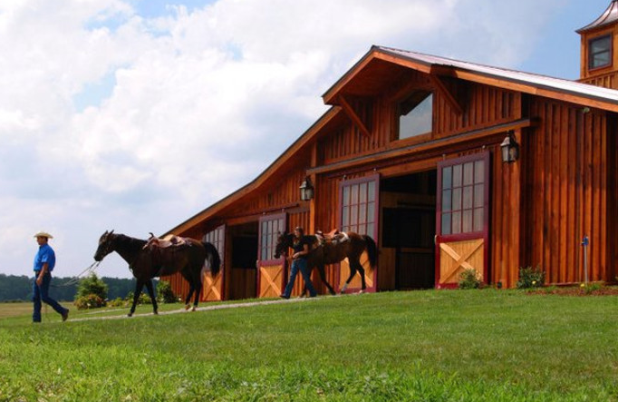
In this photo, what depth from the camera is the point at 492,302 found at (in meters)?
14.1

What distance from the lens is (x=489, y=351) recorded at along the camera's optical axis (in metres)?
8.62

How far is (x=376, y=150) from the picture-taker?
2141 cm

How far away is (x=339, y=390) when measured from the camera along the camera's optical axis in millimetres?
6861

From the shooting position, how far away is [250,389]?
22.6 ft

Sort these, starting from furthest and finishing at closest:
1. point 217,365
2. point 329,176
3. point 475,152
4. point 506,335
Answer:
point 329,176
point 475,152
point 506,335
point 217,365

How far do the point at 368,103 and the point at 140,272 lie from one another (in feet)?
24.0

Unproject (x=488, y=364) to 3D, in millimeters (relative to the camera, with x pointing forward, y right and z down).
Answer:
(7877, 1537, 1394)

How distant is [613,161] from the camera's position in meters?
15.5

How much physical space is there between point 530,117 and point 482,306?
4827 millimetres

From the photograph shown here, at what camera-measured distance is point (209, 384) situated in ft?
23.3

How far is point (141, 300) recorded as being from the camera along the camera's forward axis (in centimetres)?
2934

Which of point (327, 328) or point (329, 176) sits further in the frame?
point (329, 176)

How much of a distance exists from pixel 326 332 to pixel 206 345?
1.63 metres

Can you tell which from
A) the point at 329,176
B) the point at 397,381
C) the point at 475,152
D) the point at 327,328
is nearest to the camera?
the point at 397,381

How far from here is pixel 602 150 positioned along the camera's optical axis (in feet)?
50.8

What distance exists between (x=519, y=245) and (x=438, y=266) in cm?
245

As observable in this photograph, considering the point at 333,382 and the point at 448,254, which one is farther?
the point at 448,254

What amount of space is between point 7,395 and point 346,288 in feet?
49.8

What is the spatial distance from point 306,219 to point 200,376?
17.7 m

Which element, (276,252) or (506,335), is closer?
(506,335)

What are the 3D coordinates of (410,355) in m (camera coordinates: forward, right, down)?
(8.63, 0.95, 1.44)

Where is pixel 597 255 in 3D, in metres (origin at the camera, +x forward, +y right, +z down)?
(15.50, 4.85, 0.91)
